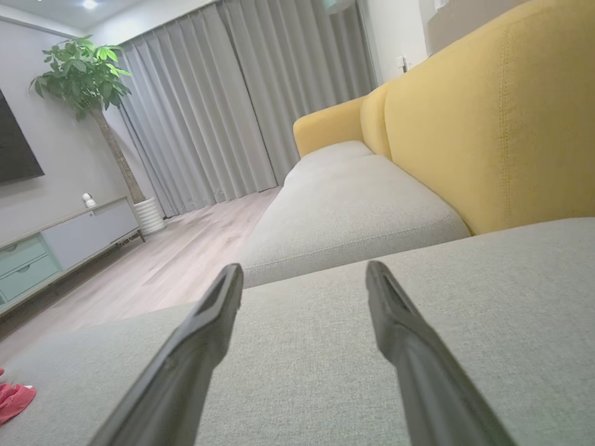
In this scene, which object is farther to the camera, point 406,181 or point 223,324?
point 406,181

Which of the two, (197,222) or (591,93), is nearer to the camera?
(591,93)

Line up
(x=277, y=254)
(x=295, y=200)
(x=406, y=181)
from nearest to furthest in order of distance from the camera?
(x=277, y=254) → (x=406, y=181) → (x=295, y=200)

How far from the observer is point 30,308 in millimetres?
2147

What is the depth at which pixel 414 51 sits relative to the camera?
189.3 cm

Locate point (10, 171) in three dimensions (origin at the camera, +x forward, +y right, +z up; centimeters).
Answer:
(231.0, -219.2, 39.4)

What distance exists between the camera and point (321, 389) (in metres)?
0.251

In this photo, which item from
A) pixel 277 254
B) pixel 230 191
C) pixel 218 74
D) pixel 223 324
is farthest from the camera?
pixel 230 191

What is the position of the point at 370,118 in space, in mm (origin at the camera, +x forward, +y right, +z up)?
(1940, 454, 644)

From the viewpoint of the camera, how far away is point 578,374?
0.201m

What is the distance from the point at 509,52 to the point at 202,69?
3.835 m

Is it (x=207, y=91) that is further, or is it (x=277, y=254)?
(x=207, y=91)

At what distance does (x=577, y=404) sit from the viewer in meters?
0.182

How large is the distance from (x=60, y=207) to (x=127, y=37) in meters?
2.179

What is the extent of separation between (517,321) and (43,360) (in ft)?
2.206

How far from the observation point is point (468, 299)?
307mm

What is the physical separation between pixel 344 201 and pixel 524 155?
0.429 meters

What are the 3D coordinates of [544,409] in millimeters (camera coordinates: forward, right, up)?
(185, 164, -123)

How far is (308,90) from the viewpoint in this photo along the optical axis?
3.666 m

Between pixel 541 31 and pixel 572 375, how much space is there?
0.510m

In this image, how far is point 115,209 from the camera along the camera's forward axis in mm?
2893

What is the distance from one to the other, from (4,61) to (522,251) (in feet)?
12.487

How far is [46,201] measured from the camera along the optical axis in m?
2.636
